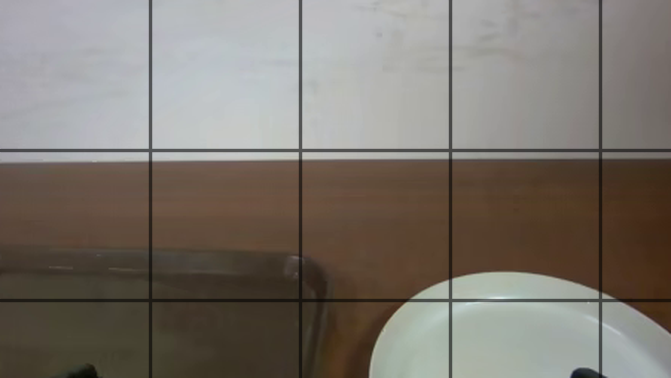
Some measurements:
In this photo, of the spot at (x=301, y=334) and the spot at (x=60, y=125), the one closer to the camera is the spot at (x=301, y=334).
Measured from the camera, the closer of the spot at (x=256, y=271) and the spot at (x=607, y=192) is the spot at (x=256, y=271).
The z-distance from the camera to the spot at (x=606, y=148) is 60.3 cm.
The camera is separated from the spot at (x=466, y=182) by 56.4 cm.
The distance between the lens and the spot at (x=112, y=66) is 60.2 cm.
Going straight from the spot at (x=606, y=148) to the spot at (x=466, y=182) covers 19.3 cm.
